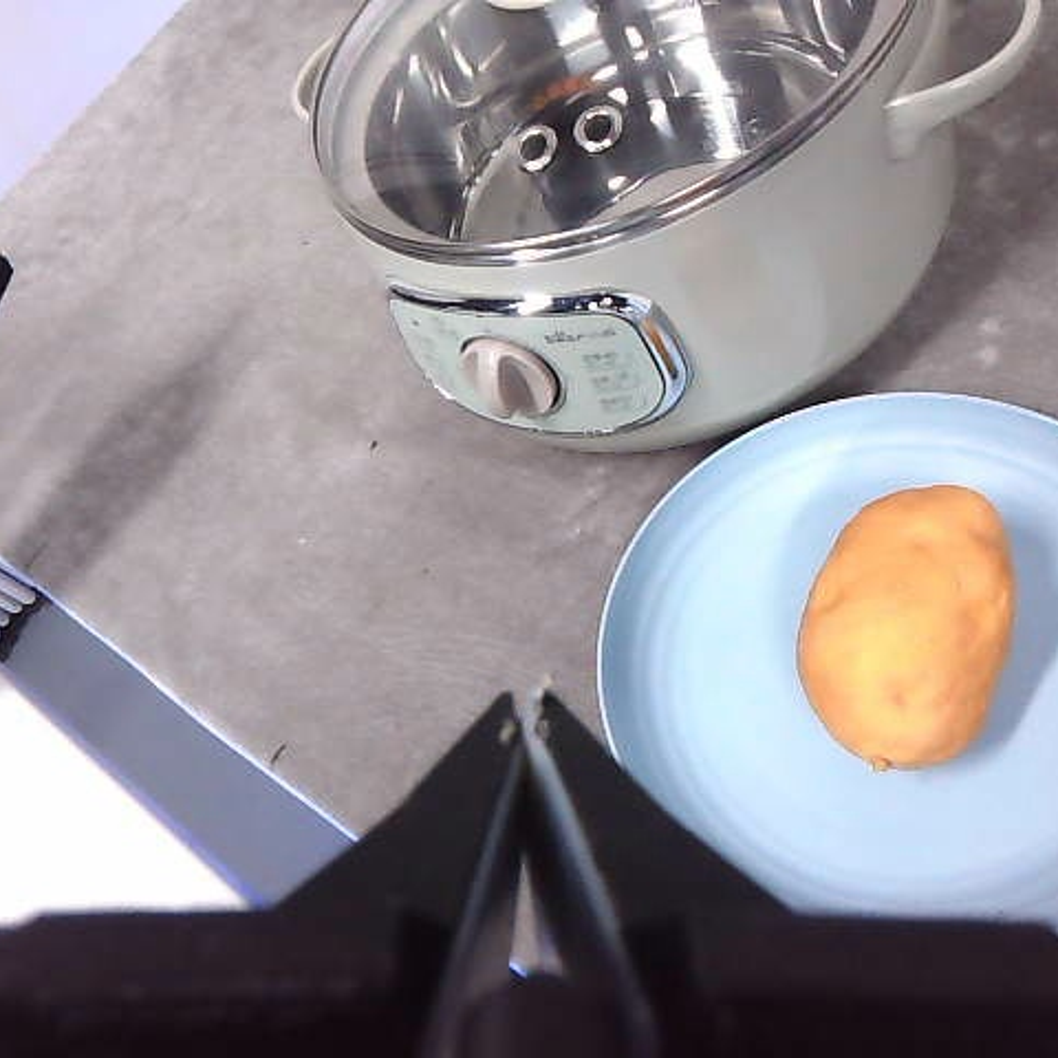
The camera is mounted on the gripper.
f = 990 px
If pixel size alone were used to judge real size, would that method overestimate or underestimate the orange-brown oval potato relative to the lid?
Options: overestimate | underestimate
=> overestimate
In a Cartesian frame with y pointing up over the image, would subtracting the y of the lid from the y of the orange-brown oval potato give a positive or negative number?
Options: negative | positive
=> negative
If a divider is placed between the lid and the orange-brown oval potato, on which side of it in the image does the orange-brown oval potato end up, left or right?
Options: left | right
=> right
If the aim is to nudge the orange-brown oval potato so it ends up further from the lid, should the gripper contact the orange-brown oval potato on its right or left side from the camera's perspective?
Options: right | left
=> left
